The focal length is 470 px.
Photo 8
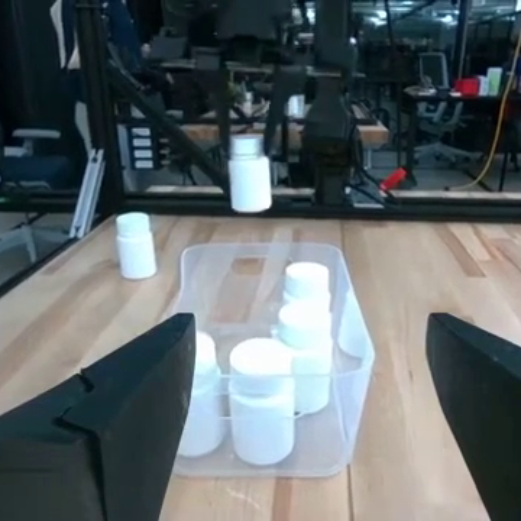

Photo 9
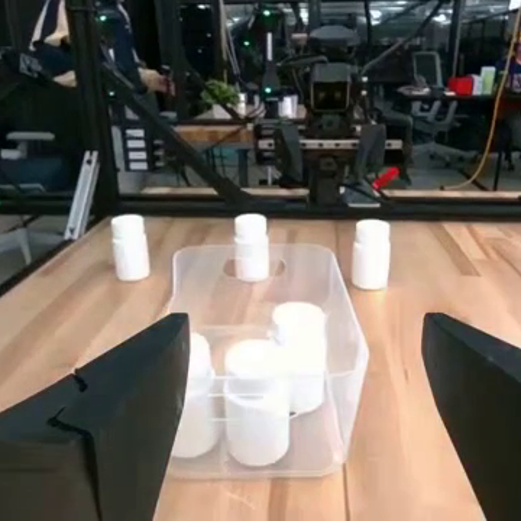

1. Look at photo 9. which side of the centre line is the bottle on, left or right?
right
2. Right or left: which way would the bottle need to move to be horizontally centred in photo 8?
right
